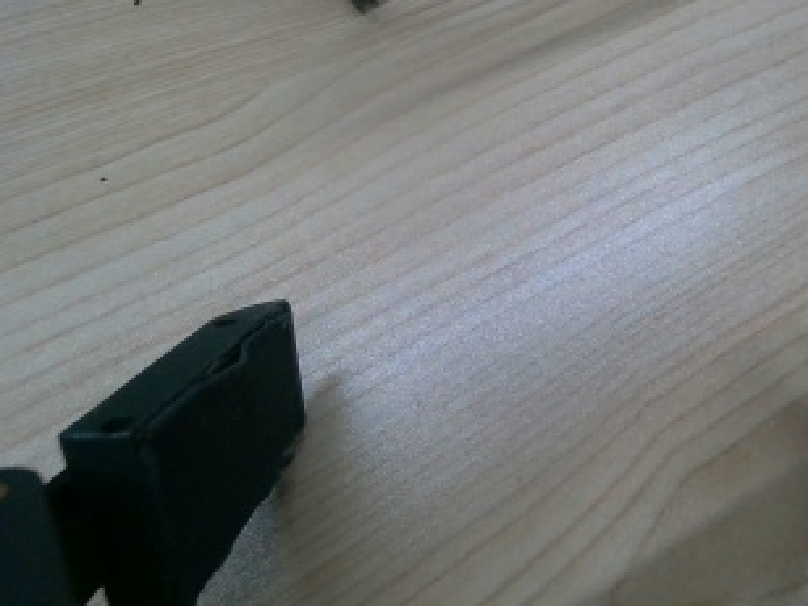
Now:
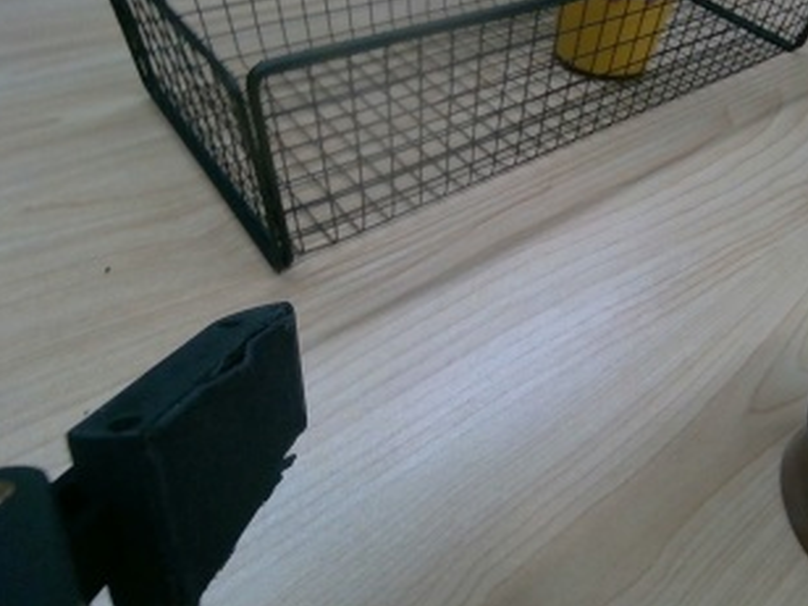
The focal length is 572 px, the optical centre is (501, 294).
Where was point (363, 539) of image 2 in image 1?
[482, 380]
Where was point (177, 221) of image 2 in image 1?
out of view
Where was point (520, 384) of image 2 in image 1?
[724, 176]
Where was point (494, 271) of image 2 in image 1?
[678, 17]
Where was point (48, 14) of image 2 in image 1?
out of view
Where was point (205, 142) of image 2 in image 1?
out of view
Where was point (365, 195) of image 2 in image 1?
out of view
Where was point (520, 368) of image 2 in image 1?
[724, 153]
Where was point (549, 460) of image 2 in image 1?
[775, 289]
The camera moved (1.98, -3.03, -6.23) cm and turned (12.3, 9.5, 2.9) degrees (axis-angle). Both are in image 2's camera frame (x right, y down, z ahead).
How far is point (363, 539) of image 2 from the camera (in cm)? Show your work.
In image 1: (482, 380)
Lens distortion: small
Without the rotation = (482, 380) rotated by (-12.3, -9.5, -2.9) degrees = (389, 519)
Parallax in x = 389 − 363 = 26 px
Pixels from centre = 389 − 501 = -112 px
Depth = (focal length × move right − pixels from centre × move ahead) ÷ parallax = (572 × 1.98 − (-112) × (-6.23)) ÷ 26 = (1132.56 − 697.76) ÷ 26 = 434.8 ÷ 26 = 16.7 cm
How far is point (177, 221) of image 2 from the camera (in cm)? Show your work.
In image 1: out of view, so can't triangulate
Depth ≈ 22.4 cm
